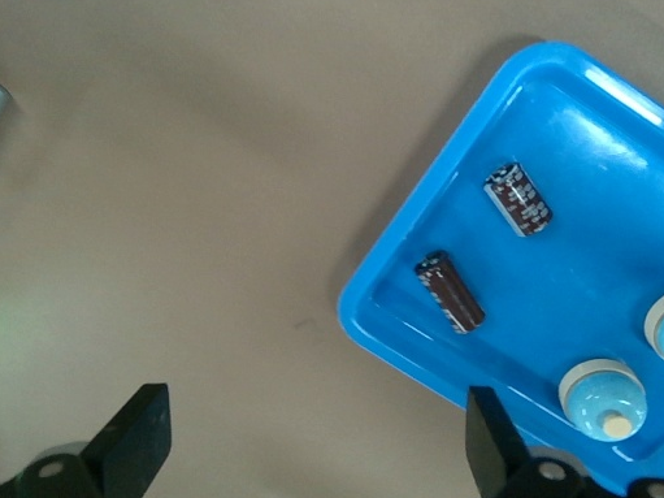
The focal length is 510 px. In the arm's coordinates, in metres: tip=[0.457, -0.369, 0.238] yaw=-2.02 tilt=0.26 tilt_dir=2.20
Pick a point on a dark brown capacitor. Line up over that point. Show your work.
Dark brown capacitor: at (437, 272)
Spot straight below the gripper: (374, 206)
Gap right in the picture ~ 0.049 m
Gap up in the picture ~ -0.041 m
Picture right, in the arm's axes = (cos(yaw), sin(yaw)) = (cos(-2.02), sin(-2.02)) = (-0.434, -0.901)
Picture up, in the arm's axes = (-sin(yaw), cos(yaw)) = (0.901, -0.434)
Move = gap right * picture right + gap up * picture up = 0.049 * (-0.434, -0.901) + (-0.041) * (0.901, -0.434) = (-0.058, -0.026) m
Goal = tip + move = (0.457, -0.369) + (-0.058, -0.026) = (0.399, -0.395) m
Length of the move = sqrt((-0.058)**2 + (-0.026)**2) = 0.064 m
Lined up before moving (within 0.02 m)? 0.064 >= 0.02, so no
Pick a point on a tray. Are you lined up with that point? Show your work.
Tray: at (655, 207)
Spot straight below the gripper: (374, 206)
Gap right in the picture ~ 0.205 m
Gap up in the picture ~ 0.005 m
Picture right, in the arm's axes = (cos(yaw), sin(yaw)) = (cos(-2.02), sin(-2.02)) = (-0.434, -0.901)
Picture up, in the arm's axes = (-sin(yaw), cos(yaw)) = (0.901, -0.434)
Move = gap right * picture right + gap up * picture up = 0.205 * (-0.434, -0.901) + 0.005 * (0.901, -0.434) = (-0.084, -0.187) m
Goal = tip + move = (0.457, -0.369) + (-0.084, -0.187) = (0.373, -0.556) m
Length of the move = sqrt((-0.084)**2 + (-0.187)**2) = 0.205 m
Lined up (within 0.02 m)? 0.205 >= 0.02, so no
